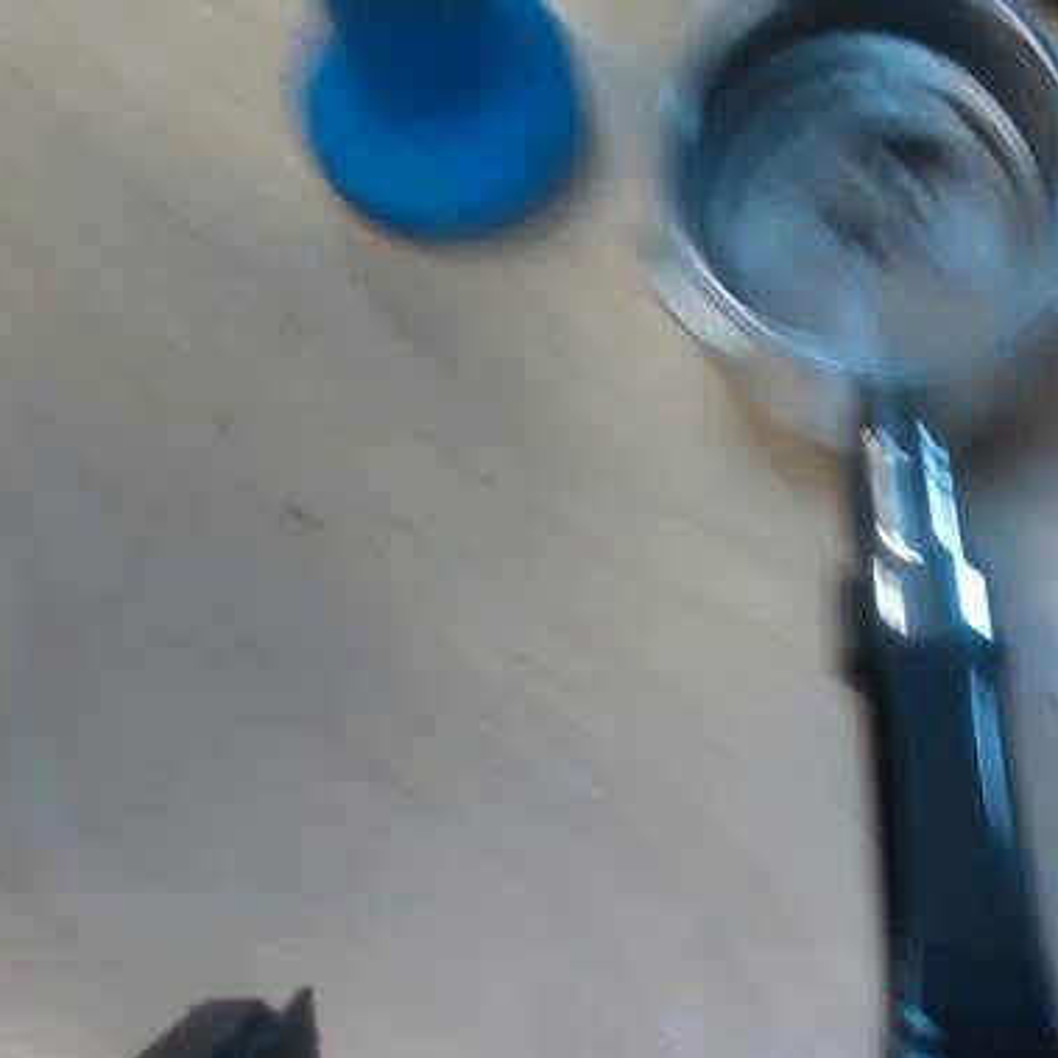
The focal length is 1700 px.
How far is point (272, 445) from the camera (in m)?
0.29
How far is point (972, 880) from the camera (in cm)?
23.5
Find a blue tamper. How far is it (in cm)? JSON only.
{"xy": [445, 127], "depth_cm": 28.9}
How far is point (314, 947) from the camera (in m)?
0.27
